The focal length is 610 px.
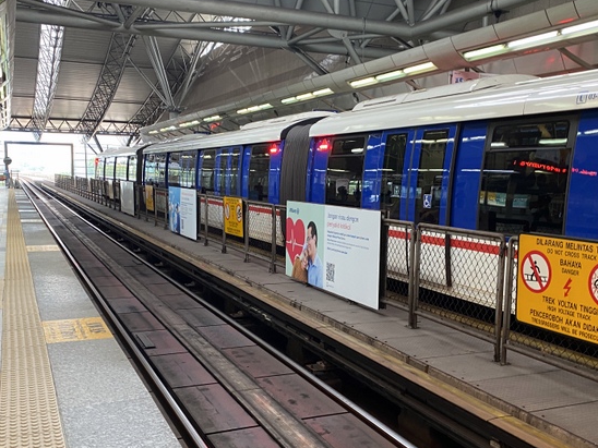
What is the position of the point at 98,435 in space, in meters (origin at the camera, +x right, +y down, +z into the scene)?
(-1.31, 1.39, 3.92)

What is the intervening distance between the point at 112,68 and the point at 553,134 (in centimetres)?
3640

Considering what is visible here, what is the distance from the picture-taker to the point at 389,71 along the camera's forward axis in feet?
40.9

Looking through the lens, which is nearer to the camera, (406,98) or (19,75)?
(406,98)

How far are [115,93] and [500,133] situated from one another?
131ft

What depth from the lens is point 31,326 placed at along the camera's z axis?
21.9ft

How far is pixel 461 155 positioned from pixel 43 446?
5.29m

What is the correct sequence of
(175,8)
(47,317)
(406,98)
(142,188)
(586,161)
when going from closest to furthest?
(586,161) < (47,317) < (406,98) < (175,8) < (142,188)

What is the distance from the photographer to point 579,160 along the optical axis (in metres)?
5.61

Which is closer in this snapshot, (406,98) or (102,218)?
(406,98)

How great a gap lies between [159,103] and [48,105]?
30.1ft

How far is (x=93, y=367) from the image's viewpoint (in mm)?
5252

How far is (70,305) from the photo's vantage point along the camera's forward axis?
7749mm

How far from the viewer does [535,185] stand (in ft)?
20.0

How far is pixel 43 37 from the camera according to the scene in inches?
1347

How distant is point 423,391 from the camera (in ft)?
15.6

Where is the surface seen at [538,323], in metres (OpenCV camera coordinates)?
(1.91, 0.79, 4.76)

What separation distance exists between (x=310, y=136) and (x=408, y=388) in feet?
21.6

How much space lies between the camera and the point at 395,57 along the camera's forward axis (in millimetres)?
11922

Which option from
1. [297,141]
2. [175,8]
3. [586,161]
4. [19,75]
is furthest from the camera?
[19,75]

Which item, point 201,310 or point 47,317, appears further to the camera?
point 201,310

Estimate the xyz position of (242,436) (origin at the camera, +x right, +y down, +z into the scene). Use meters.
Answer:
(-0.43, 1.65, 4.62)

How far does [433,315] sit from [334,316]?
1.17 metres
